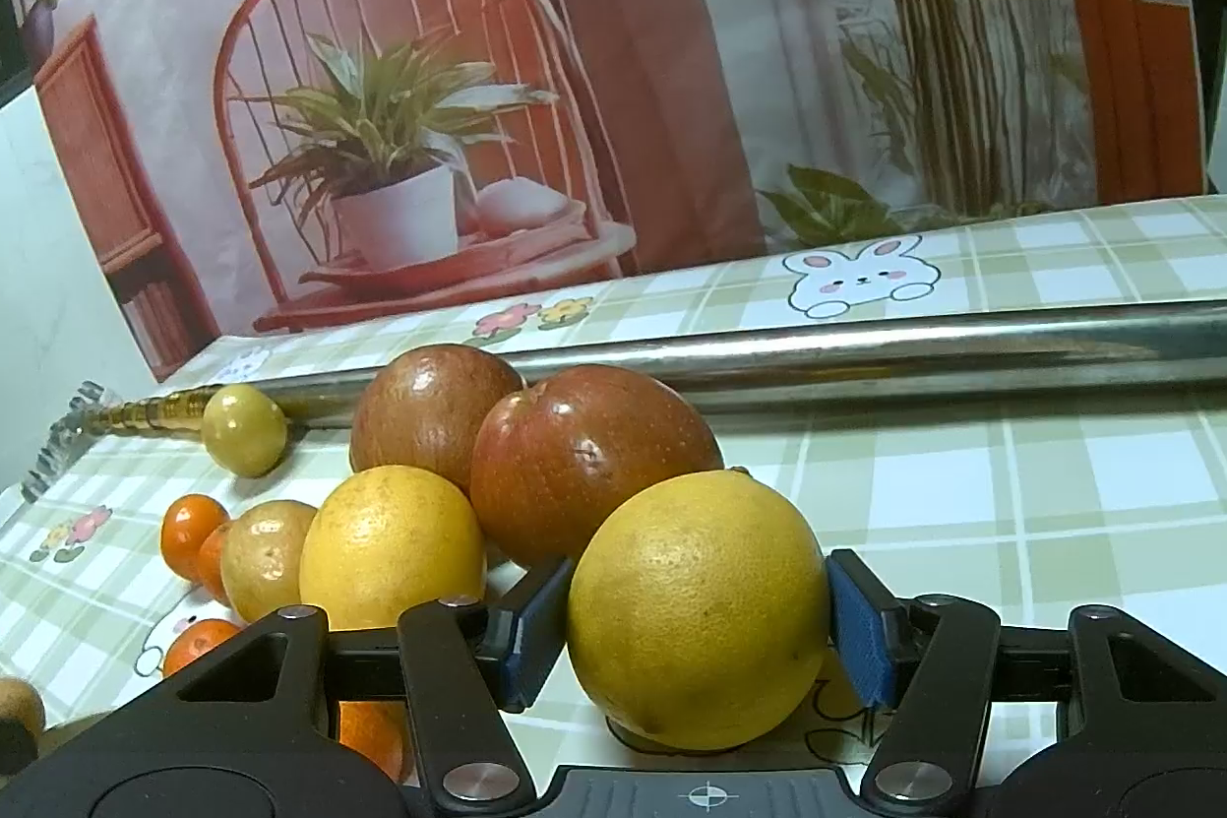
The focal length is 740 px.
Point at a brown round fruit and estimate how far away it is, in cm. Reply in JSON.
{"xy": [566, 450], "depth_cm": 18.2}
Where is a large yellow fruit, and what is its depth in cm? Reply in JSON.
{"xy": [697, 597], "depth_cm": 11.5}
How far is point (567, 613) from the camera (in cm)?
12.4
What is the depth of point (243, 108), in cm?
60.0
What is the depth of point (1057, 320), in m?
0.212
